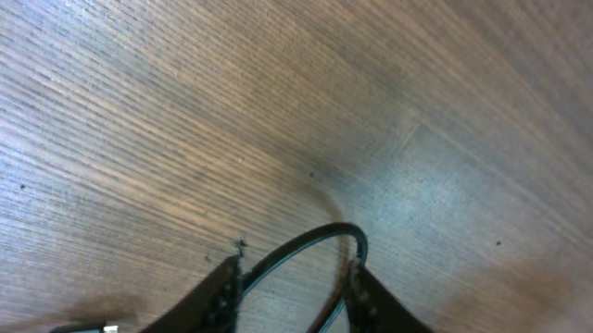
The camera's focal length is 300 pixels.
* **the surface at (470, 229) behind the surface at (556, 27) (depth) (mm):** 36
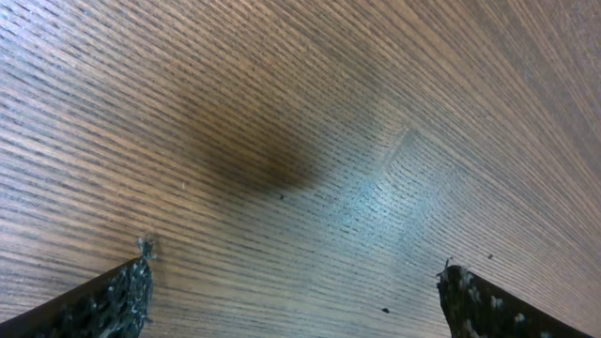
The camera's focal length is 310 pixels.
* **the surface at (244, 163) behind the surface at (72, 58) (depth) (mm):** 26
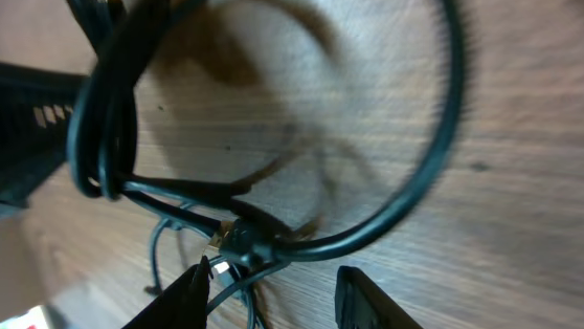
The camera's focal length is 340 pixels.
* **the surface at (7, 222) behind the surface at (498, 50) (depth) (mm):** 556
